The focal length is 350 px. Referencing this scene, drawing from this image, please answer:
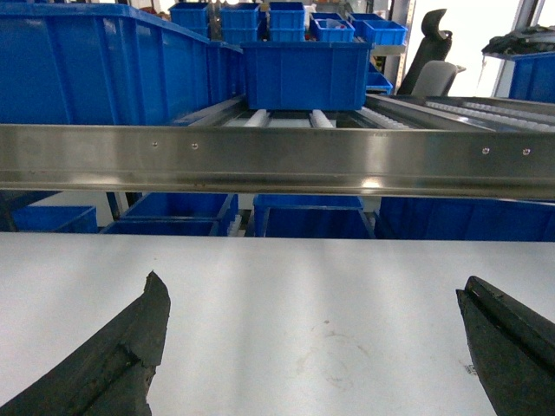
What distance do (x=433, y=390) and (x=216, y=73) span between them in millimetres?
848

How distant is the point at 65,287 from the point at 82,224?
961mm

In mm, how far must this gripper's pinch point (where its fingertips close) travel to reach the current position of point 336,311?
356

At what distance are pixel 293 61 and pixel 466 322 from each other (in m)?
0.904

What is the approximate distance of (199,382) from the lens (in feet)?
1.149

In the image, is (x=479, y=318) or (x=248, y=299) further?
(x=248, y=299)

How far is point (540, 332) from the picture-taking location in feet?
0.258

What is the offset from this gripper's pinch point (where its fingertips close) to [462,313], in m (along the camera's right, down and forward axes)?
(0.043, 0.006, 0.001)

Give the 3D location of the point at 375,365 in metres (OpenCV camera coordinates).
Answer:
(0.096, 0.158, 0.370)

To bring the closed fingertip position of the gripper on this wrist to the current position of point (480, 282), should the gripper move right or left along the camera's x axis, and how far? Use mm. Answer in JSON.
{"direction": "right", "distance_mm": 44}

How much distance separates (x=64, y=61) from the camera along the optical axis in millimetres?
470

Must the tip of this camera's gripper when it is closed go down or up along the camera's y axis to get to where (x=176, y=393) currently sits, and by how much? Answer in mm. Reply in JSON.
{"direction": "down", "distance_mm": 151}

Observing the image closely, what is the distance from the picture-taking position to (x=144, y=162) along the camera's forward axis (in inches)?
20.00

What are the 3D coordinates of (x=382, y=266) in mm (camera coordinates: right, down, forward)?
(145, 75, 521)

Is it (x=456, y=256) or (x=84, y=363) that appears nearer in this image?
(x=84, y=363)

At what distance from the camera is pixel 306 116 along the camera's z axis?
948 mm

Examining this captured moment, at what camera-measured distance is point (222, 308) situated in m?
0.441

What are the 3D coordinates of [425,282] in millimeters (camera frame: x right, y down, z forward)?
(197, 93, 492)

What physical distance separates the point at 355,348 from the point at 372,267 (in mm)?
157

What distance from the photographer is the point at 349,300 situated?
1.498 feet

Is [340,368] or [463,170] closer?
[340,368]

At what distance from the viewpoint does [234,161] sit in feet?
1.675

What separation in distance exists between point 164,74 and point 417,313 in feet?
1.732

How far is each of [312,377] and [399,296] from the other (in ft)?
0.567

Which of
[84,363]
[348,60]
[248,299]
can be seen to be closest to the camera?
[84,363]

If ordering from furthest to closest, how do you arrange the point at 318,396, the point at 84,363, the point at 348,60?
the point at 348,60, the point at 318,396, the point at 84,363

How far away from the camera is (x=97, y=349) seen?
7.5cm
